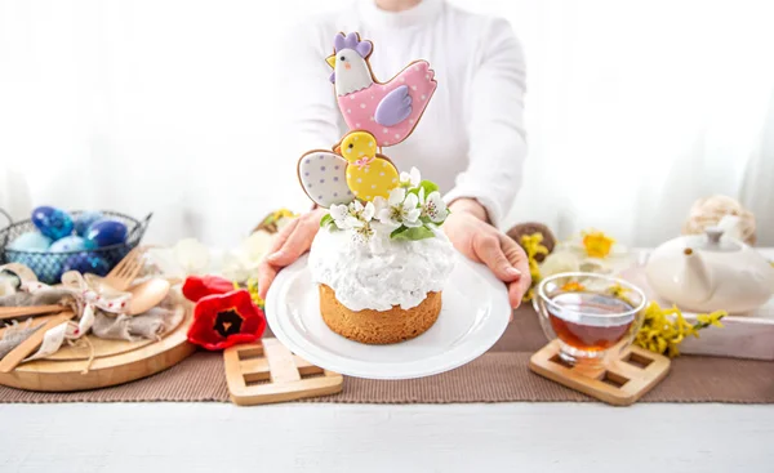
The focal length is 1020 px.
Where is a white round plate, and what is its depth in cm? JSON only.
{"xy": [397, 360], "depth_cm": 83.3}
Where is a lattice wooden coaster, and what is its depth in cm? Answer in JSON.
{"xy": [606, 376], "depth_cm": 96.5}
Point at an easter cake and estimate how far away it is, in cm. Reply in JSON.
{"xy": [376, 209], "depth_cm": 83.3}
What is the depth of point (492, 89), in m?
1.166
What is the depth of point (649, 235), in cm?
140.6
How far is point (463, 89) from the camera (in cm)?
119.7
